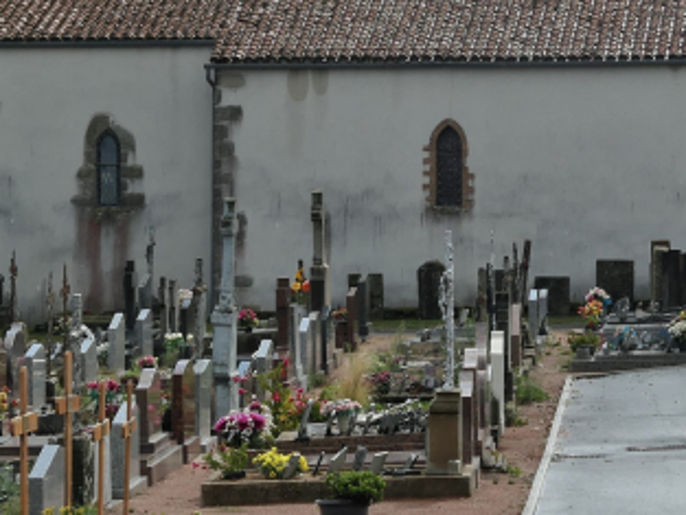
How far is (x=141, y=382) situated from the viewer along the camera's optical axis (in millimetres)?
17825

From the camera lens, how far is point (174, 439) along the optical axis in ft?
61.0

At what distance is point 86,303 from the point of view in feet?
111

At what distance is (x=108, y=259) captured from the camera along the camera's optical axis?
112 ft

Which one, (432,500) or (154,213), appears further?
(154,213)

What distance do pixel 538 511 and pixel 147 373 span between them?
5.14m

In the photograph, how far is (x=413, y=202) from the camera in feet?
110

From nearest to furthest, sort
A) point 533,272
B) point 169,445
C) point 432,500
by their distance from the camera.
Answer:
point 432,500, point 169,445, point 533,272

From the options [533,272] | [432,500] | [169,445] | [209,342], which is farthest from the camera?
[533,272]

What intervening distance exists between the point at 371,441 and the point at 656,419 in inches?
154

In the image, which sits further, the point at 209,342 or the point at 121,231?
the point at 121,231

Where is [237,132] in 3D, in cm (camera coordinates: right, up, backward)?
(-197, 234, -3361)

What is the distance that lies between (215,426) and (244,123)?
53.7ft

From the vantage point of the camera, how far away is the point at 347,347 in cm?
2667

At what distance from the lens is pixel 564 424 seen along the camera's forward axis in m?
19.5

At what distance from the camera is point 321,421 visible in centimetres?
1880

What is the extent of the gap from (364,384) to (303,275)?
10.7 m

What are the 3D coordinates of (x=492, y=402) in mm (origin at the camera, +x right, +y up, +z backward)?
(1492, -1449, -18194)

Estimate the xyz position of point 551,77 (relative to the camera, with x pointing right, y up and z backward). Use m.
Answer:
(3.82, 3.30, -33.16)

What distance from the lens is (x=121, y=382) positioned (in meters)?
21.0

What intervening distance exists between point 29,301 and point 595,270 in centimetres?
1051

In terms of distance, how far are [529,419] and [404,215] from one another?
44.6 ft

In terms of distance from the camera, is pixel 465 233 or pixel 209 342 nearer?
pixel 209 342
